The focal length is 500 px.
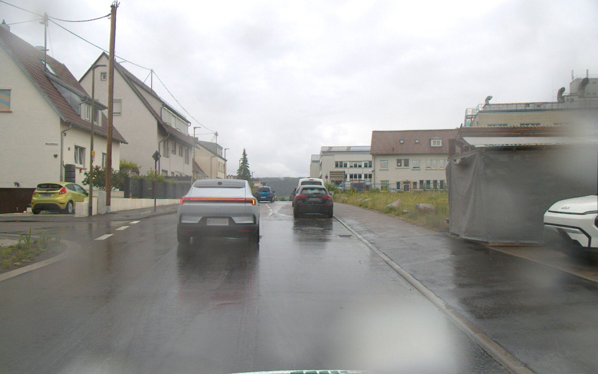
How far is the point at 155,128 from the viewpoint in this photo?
1795 inches

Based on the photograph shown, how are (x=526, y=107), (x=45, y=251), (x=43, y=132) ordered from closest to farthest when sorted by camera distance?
(x=45, y=251) → (x=43, y=132) → (x=526, y=107)

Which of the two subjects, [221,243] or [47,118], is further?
[47,118]

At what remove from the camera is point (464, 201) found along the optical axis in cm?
1240

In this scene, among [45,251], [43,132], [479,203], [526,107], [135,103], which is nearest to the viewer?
[45,251]

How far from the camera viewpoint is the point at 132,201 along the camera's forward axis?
90.0ft

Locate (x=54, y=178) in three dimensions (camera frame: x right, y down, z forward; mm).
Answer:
(-13636, -282, 27484)

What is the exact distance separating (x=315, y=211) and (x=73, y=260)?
1356cm

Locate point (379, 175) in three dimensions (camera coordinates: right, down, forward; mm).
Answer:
(11897, -1266, 78688)

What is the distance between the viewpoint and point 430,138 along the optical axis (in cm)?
7839

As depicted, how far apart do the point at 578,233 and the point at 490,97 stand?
75928 millimetres

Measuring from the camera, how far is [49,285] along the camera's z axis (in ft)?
89.9

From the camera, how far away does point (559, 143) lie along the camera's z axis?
10582mm

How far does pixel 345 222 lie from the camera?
19538mm

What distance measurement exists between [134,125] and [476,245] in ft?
131

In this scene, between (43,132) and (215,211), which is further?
(43,132)

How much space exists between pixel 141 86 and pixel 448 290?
45.1m

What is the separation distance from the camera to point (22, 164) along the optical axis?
27.4m

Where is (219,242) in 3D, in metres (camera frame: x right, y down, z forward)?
(-1.88, 1.23, 11.14)

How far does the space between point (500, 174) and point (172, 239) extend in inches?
289

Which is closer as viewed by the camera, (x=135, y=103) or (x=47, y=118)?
(x=47, y=118)

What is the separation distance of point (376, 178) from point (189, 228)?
69060 mm

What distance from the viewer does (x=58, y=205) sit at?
22.8 m
